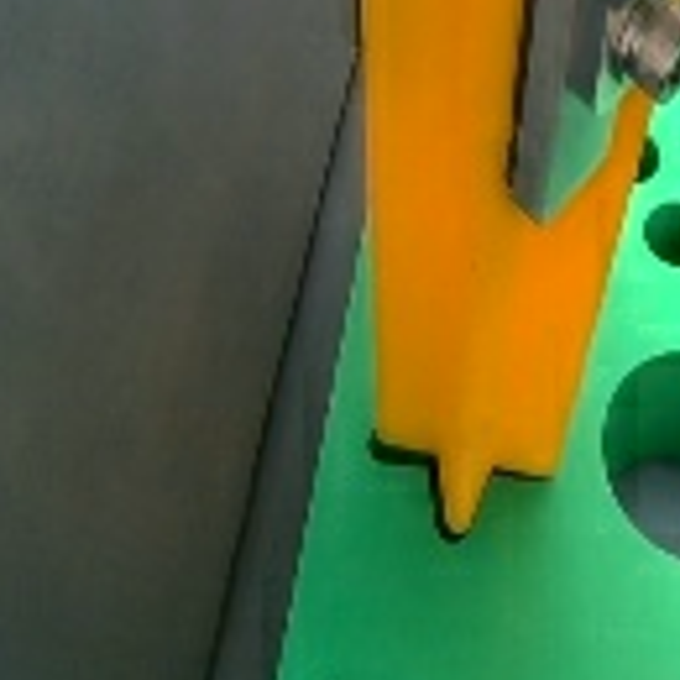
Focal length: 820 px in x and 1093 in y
Query: Is it the case that point (353, 75) is closer to the camera than point (128, 222)? (yes/no)
Result: No
Query: Guess how far point (39, 666) is from the lens. I need it in millimeters. Digits only.
Result: 250
Query: depth of point (44, 164)
I need it in millimeters. Digits only.
Result: 286
Query: What distance separates point (274, 122) from the camera? I need it in millimeters. Digits only.
Result: 358
Query: What's the range from the camera to point (44, 258)? I need it in millimeters. Digits only.
Result: 279
Query: Please tell me the depth of point (384, 358) as seen from the camera. I need it in millimeters. Digits only.
Result: 189
